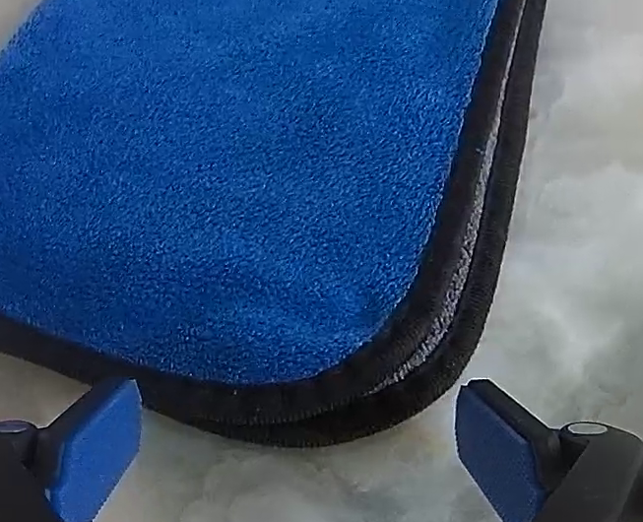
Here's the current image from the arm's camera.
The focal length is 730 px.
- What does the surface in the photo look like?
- Pale, cloudy marble pattern
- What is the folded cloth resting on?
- The folded cloth is lying on a pale, marbled surface.
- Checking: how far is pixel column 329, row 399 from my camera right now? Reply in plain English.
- The camera is separated from pixel column 329, row 399 by 6.6 inches.
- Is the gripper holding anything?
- No, the gripper is open and there is nothing held between its fingers.
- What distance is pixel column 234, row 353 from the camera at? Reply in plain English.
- The z-distance from the camera to pixel column 234, row 353 is 7.0 inches.
